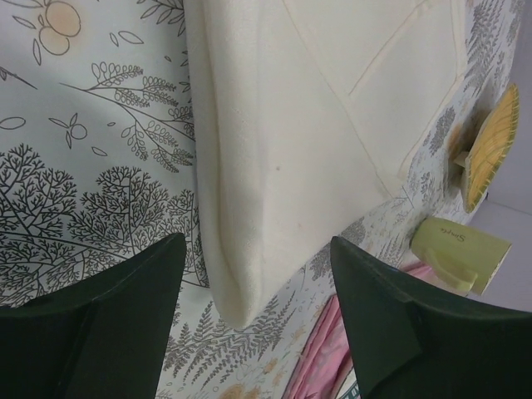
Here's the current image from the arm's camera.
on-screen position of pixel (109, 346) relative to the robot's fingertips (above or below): below
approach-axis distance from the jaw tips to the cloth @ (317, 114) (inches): 4
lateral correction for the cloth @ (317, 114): right
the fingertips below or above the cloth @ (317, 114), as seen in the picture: below
